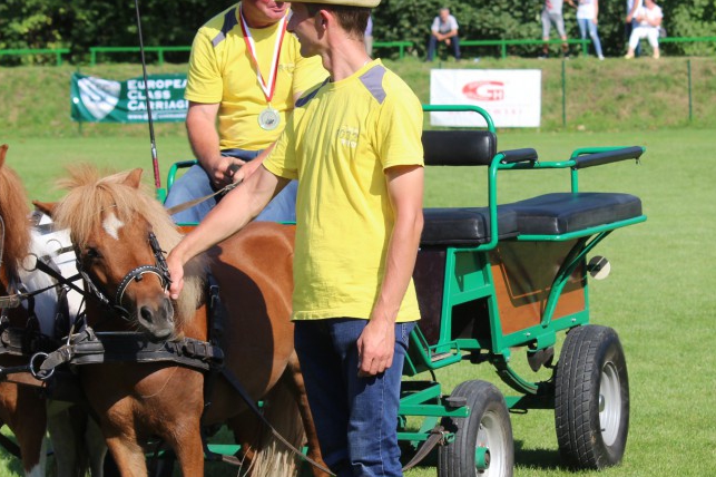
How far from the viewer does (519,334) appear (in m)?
7.27

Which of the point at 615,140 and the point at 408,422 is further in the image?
the point at 615,140

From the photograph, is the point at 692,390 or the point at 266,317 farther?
the point at 692,390

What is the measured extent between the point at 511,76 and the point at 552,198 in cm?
2418

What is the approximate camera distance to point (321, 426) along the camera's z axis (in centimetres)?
502

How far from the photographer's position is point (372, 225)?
4.74 m

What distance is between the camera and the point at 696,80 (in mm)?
33245

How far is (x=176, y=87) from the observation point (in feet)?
106

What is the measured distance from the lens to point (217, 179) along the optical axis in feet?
21.8

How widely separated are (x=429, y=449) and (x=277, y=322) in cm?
86

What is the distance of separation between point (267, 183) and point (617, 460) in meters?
3.47

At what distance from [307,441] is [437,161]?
148 cm

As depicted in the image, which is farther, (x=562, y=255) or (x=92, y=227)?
(x=562, y=255)

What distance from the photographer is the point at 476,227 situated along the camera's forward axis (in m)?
6.51

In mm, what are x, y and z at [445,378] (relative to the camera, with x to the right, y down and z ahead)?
(634, 1008, 10199)

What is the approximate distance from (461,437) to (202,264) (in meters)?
1.56

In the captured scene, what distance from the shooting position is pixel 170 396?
5.47m

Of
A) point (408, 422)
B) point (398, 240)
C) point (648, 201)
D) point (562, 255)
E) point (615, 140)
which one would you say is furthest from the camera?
point (615, 140)

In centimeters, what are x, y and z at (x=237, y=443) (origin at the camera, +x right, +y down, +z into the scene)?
(-61, 105, 729)

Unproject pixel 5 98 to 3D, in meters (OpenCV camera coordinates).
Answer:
(-8.48, -3.36, 34.70)

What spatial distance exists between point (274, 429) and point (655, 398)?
3.93m

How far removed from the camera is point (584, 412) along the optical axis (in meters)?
7.35

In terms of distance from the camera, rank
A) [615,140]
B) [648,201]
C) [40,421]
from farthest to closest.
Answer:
[615,140] → [648,201] → [40,421]
